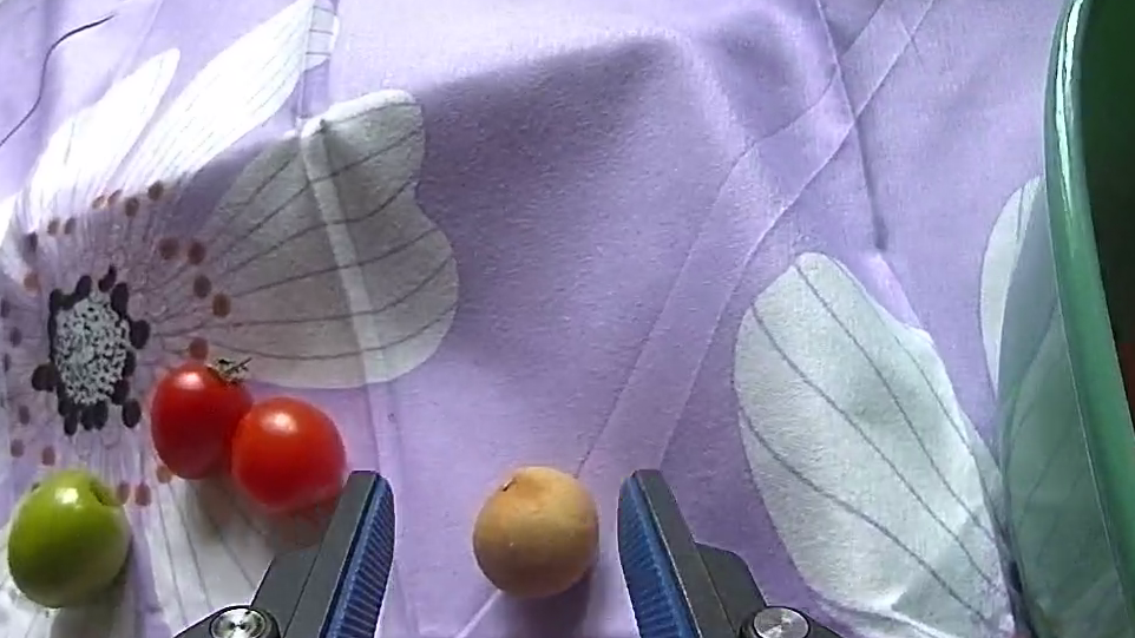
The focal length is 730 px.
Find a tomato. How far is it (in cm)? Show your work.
Position in the image: (287, 449)
Endpoints: (267, 399), (305, 511)
Apparent size = √((305 − 267)² + (511 − 399)²) = 118 px
True size ≈ 2.7 cm
Depth = focal length × true size / apparent size = 730 × 2.7 / 118 = 16.7 cm
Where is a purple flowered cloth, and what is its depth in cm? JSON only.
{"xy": [589, 98], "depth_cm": 16.7}
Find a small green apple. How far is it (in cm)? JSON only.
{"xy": [71, 524], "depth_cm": 15.7}
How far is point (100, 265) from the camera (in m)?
0.196
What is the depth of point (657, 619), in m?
0.090
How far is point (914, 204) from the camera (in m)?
0.157
